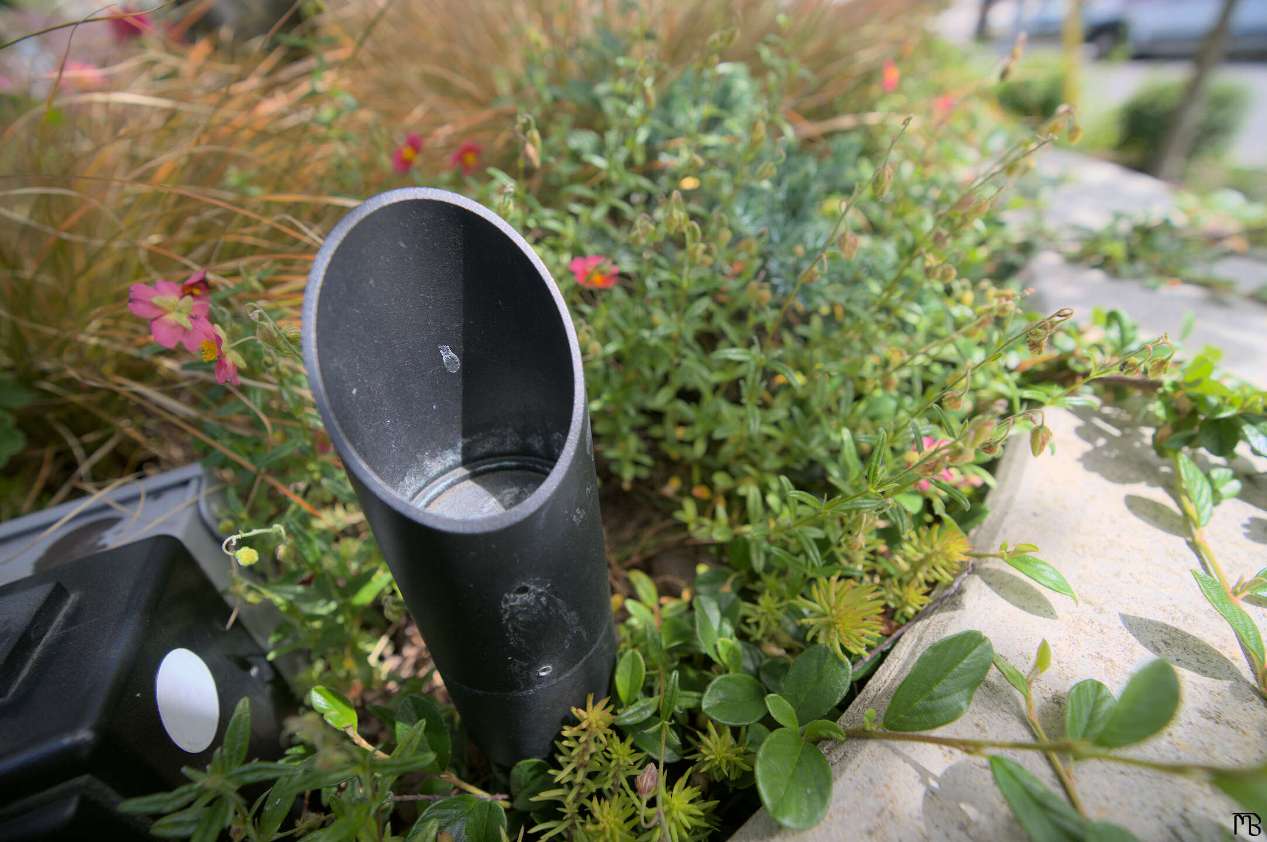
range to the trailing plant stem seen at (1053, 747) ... 15.3 centimeters
